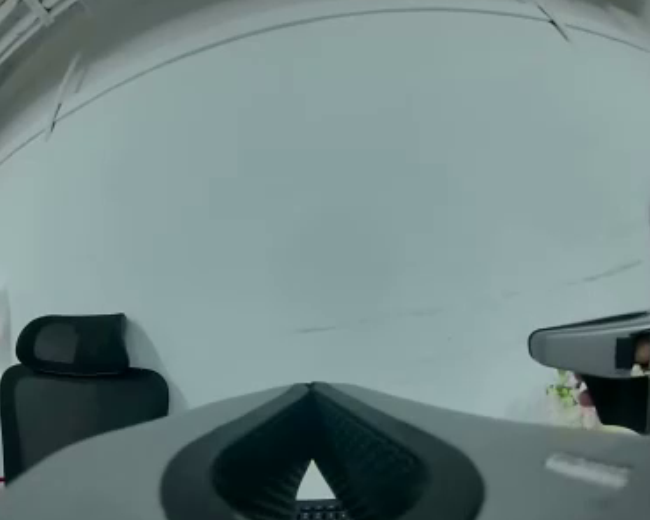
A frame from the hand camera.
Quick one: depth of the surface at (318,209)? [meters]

0.628m.

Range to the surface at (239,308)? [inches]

23.2in.

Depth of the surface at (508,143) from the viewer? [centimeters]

63.7cm.

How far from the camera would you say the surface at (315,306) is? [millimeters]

578mm.

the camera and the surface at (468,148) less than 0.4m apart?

No.

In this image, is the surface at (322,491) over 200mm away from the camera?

Yes.

